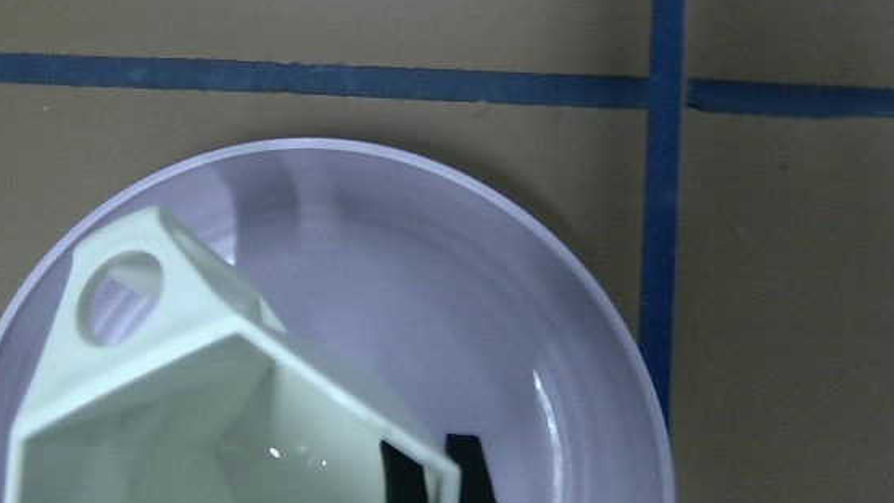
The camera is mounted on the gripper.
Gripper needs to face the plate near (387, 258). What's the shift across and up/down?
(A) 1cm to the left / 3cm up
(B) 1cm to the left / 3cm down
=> (A) 1cm to the left / 3cm up
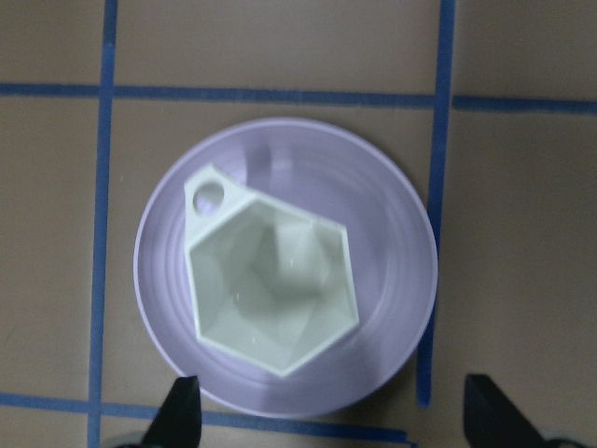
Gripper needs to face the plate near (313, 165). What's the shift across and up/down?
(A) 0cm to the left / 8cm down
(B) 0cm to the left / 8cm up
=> (B) 0cm to the left / 8cm up
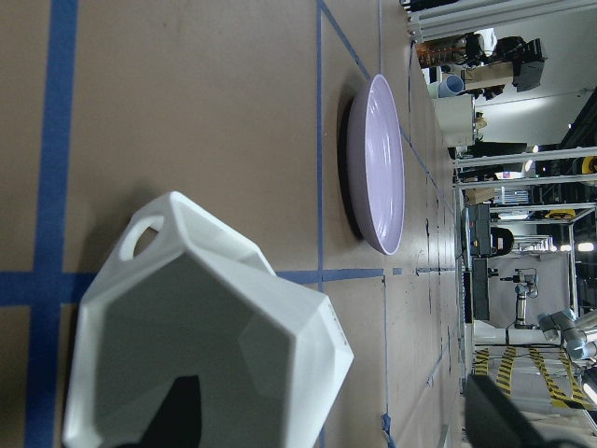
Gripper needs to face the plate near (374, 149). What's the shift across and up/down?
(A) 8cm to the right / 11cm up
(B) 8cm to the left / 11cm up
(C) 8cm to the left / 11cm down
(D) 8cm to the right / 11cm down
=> (A) 8cm to the right / 11cm up
